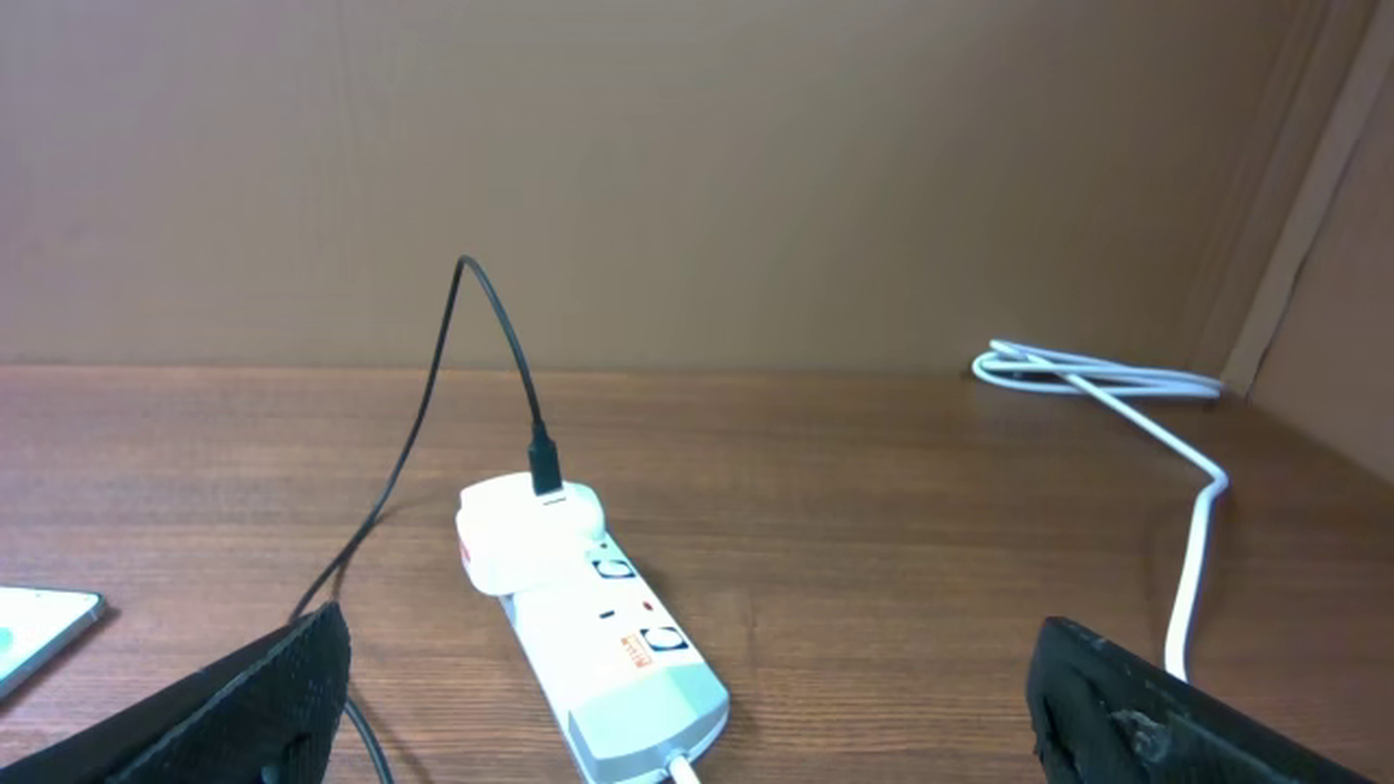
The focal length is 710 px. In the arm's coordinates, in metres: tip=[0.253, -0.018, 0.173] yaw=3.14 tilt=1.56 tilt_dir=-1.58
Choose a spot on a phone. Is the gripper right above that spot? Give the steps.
Phone: at (46, 617)
Where the gripper would land: below the picture
Offset right in the picture ≈ -0.304 m
Offset up in the picture ≈ 0.187 m
Picture right, in the arm's axes = (cos(yaw), sin(yaw)) = (cos(3.14), sin(3.14)) = (-1.000, 0.002)
Picture up, in the arm's axes = (-sin(yaw), cos(yaw)) = (-0.002, -1.000)
Move = offset right · picture right + offset up · picture up = -0.304 · (-1.000, 0.002) + 0.187 · (-0.002, -1.000) = (0.304, -0.188) m
Goal = tip + move = (0.253, -0.018) + (0.304, -0.188) = (0.557, -0.206) m
Distance to move = √(0.304² + (-0.188)²) = 0.357 m
Lined up (within 0.02 m)? 0.357 ≥ 0.02, so no
